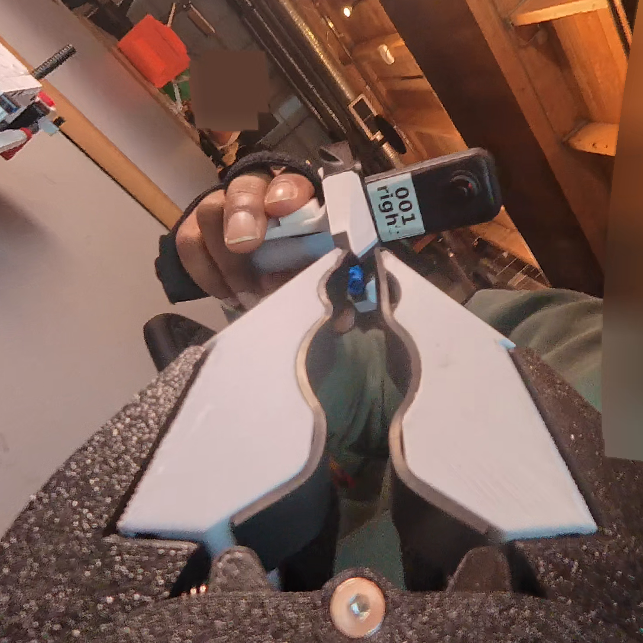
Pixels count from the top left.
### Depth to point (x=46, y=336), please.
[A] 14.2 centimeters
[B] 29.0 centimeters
[B] 29.0 centimeters

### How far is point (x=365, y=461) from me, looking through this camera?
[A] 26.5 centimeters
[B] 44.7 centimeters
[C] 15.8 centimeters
[B] 44.7 centimeters

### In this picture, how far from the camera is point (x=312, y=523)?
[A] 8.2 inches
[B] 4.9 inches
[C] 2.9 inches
[C] 2.9 inches

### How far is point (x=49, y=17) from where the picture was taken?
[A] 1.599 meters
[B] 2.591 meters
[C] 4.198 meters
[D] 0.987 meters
[D] 0.987 meters

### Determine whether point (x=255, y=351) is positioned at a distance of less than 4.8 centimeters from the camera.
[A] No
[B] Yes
[A] No

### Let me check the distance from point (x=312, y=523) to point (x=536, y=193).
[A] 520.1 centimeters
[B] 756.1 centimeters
[A] 520.1 centimeters

